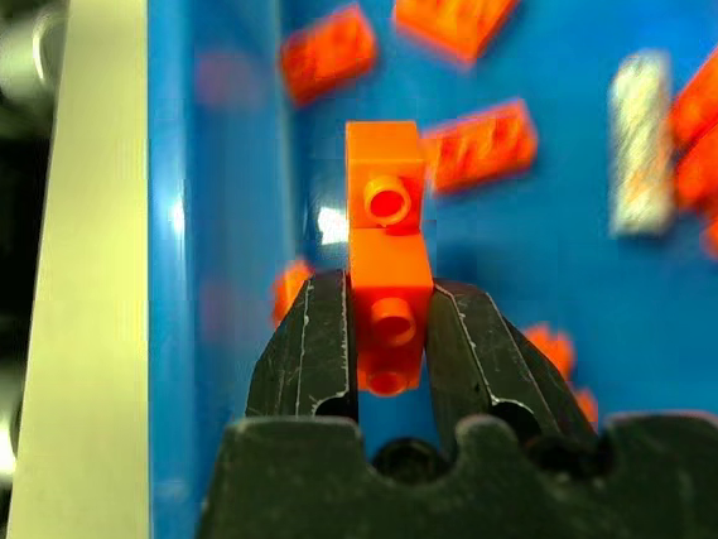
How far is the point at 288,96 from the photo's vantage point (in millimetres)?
156

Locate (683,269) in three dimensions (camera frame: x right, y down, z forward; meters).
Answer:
(0.085, 0.000, 0.130)

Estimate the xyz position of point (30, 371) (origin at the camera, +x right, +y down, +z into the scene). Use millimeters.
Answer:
(-113, 35, 167)

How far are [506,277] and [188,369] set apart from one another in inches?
3.42

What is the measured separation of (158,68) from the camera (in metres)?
0.106

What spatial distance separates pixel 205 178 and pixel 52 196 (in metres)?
0.116

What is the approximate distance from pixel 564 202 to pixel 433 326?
69mm

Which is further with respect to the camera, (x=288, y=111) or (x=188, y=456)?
(x=288, y=111)

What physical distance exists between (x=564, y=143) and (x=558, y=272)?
3.8cm

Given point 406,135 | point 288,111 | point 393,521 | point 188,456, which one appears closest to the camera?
point 393,521

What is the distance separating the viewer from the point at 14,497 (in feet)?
0.517

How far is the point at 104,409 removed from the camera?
15.8cm

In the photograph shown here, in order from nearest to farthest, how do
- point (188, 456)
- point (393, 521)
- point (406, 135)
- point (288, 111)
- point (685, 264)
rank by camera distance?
point (393, 521) → point (188, 456) → point (406, 135) → point (685, 264) → point (288, 111)

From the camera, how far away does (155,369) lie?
0.299 ft

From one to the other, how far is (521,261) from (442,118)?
49 mm

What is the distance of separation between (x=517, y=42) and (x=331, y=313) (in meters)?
0.116

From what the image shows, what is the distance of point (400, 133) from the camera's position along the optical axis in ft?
0.356

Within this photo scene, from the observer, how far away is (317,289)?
0.093 meters

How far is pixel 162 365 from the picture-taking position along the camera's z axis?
91mm

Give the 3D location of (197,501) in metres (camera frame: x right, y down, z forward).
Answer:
(-0.028, 0.041, 0.086)

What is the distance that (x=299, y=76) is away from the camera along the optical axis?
0.155m

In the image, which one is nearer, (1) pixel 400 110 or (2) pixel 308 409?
(2) pixel 308 409
